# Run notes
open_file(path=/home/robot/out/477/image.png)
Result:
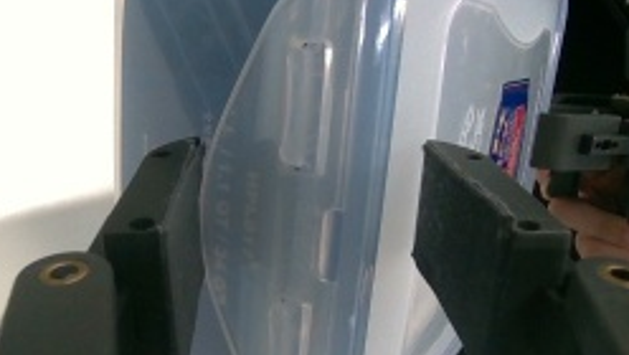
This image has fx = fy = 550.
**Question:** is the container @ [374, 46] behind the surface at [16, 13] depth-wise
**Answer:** no

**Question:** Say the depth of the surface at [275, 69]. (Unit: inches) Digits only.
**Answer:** 4.2

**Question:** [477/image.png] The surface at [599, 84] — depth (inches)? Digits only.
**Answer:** 44.1

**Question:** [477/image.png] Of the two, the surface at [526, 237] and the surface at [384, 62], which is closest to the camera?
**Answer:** surface at [526, 237]

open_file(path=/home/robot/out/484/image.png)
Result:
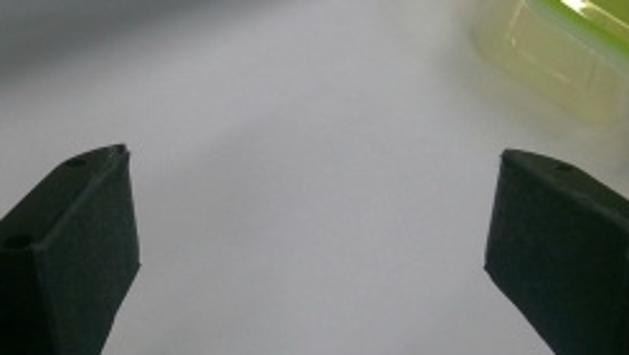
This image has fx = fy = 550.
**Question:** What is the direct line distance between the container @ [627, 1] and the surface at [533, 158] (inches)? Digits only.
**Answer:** 7.6

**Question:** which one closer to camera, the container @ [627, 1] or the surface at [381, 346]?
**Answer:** surface at [381, 346]

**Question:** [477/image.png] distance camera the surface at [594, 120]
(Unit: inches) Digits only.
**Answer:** 9.3

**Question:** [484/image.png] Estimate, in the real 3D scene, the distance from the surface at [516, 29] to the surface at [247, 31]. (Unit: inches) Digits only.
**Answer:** 5.7

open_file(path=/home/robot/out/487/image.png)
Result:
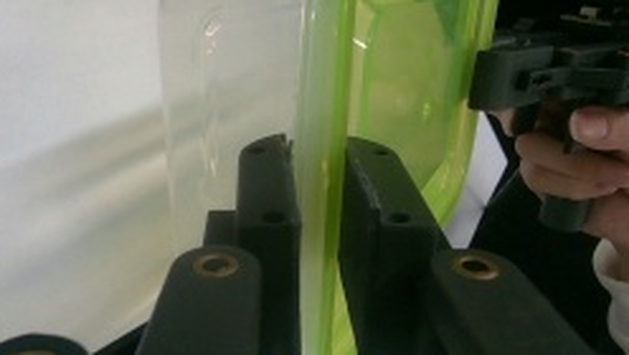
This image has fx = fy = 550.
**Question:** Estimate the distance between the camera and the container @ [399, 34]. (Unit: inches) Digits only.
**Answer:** 7.2

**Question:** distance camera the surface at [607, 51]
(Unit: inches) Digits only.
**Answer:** 9.6

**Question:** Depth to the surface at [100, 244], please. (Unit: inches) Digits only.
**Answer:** 6.3

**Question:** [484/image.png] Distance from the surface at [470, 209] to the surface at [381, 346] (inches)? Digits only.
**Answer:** 2.9

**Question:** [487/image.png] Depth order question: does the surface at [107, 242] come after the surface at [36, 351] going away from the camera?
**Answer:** yes

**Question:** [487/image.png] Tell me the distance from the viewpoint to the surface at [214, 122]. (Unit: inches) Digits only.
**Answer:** 6.3

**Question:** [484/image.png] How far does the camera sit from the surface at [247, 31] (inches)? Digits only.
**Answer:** 9.2

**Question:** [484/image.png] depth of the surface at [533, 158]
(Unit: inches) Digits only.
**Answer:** 4.0

